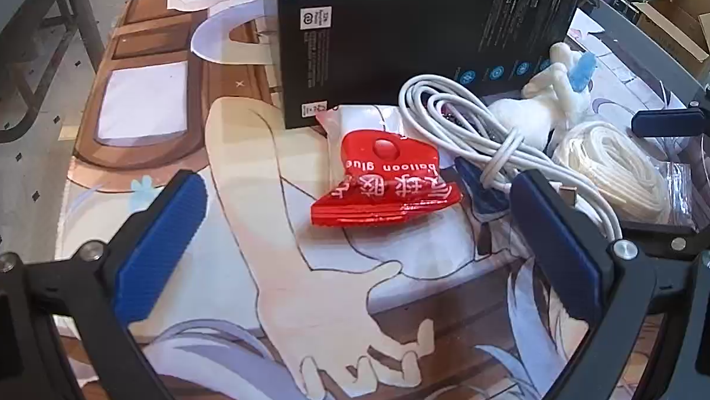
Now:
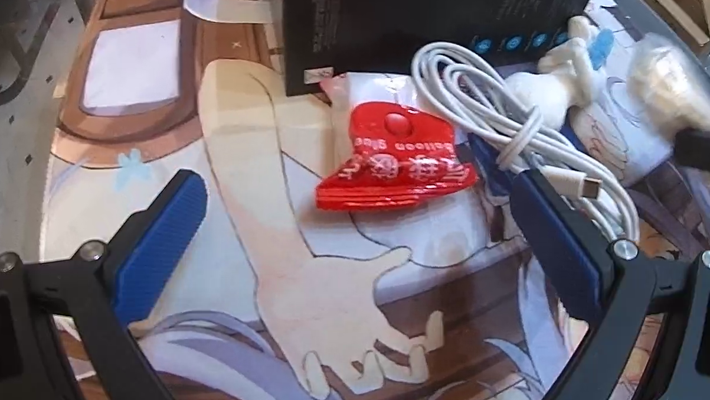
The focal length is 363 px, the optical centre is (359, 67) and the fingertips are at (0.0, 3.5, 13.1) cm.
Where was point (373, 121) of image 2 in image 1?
[362, 146]
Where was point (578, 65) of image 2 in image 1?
[558, 89]
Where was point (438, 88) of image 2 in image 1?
[422, 115]
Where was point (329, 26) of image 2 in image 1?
[321, 64]
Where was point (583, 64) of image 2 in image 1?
[563, 87]
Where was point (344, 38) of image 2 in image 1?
[335, 74]
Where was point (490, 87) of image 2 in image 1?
[473, 113]
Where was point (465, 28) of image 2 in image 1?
[449, 60]
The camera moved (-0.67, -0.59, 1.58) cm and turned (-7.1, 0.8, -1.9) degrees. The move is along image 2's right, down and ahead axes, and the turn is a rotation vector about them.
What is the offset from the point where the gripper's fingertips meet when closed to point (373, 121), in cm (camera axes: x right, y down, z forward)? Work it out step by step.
Same point in image 1: (362, 146)
Lens distortion: small
Corrected for the turn = (362, 146) rotated by (7.1, -0.8, 1.9) degrees = (355, 100)
Parallax in y = 100 - 121 = -21 px
Pixels from centre = 100 - 67 = 33 px
Depth = (focal length * move down - pixels from centre * move ahead) / parallax = (363 * (-0.59) - 33 * 1.58) / (-21) = (-214.17 - 52.14) / (-21) = -266.31 / (-21) = 12.7 cm
Right of the camera = (x - centre x) * depth / focal length = (373 - 359) * 12.7 / 363 = 0.5 cm
Down from the camera = (y - centre y) * depth / focal length = (121 - 67) * 12.7 / 363 = 1.9 cm
From the fingertips = (right, down, depth) - fingertips = (0.5, 1.9, 12.7) - (0.0, 3.5, 13.1) = (0.5, -1.6, -0.4) cm
Would closing now pinch that exact spot? maybe
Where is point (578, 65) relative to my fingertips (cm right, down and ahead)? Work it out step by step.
Same point in image 1: (558, 89)
Lens distortion: too large to triangulate
Estimated depth: about 16.9 cm
Right of the camera: about 11.7 cm
Down from the camera: about -0.1 cm
From the fingertips = (right, down, depth) - fingertips = (11.7, -0.1, 16.9) - (0.0, 3.5, 13.1) = (11.7, -3.6, 3.8) cm
Would closing now pinch that exact spot? no
